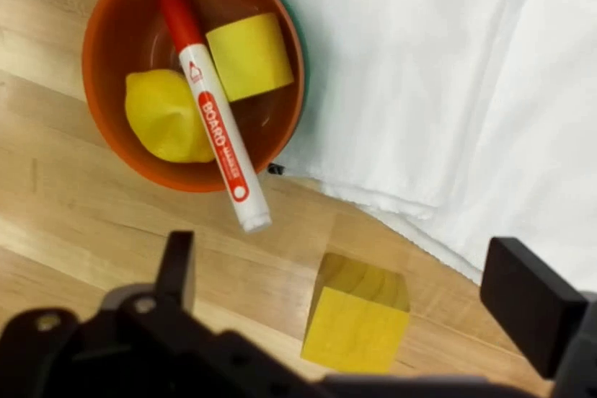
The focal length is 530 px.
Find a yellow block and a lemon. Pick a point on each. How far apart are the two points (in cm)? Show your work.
Yellow block: at (356, 332), depth ≈ 30.5 cm
Lemon: at (162, 115), depth ≈ 27.8 cm
Gap across the image ≈ 16.2 cm
Depth gap = 30.5 - 27.8 = 2.7 cm
Total distance = √(gap across the image² + depth gap²) = √(16.2² + 2.7²) = 16.4 cm
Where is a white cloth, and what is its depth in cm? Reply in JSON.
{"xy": [410, 45], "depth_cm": 29.5}
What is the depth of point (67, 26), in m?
0.339
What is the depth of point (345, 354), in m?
0.311
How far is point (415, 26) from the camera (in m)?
0.292
